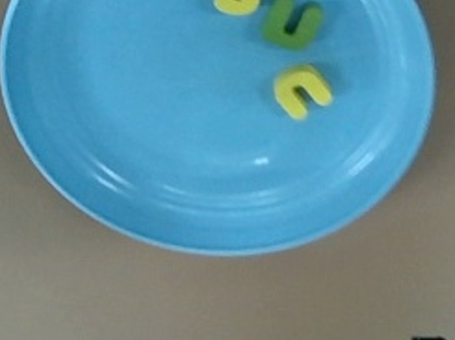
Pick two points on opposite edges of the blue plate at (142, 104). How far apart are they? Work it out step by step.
Real size ≈ 19.4 cm
Opposite edges: (0, 69), (435, 69)
Size in pixels = 435 − 0 = 435 px
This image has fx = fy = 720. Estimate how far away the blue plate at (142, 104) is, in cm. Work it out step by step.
Depth = focal length × real size / size in pixels = 720 × 19.4 / 435 = 32.1 cm
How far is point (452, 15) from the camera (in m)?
0.329
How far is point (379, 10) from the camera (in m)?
0.315
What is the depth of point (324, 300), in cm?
42.6
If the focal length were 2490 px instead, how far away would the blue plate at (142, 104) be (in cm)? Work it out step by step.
Depth = focal length × real size / size in pixels = 2490 × 19.4 / 435 = 111.0 cm
